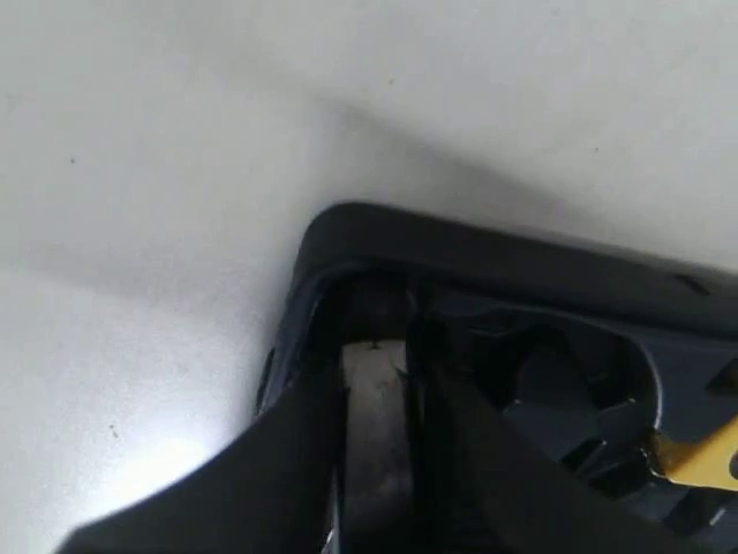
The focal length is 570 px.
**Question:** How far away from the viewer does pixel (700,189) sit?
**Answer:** 16.0 centimeters

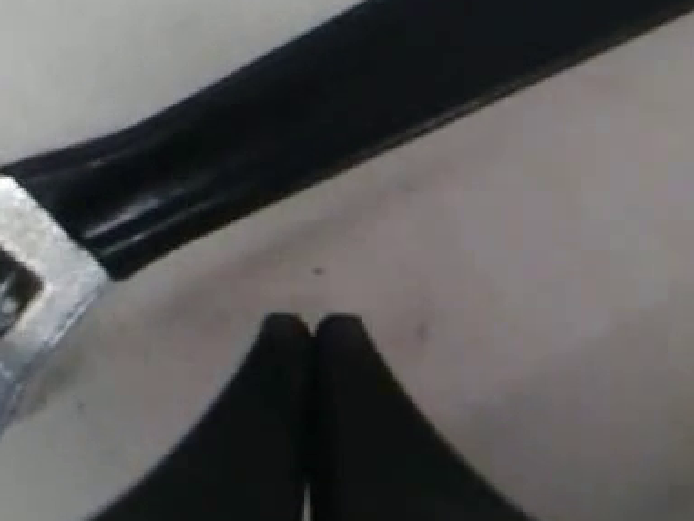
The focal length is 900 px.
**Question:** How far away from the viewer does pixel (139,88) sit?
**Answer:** 14.0 centimeters

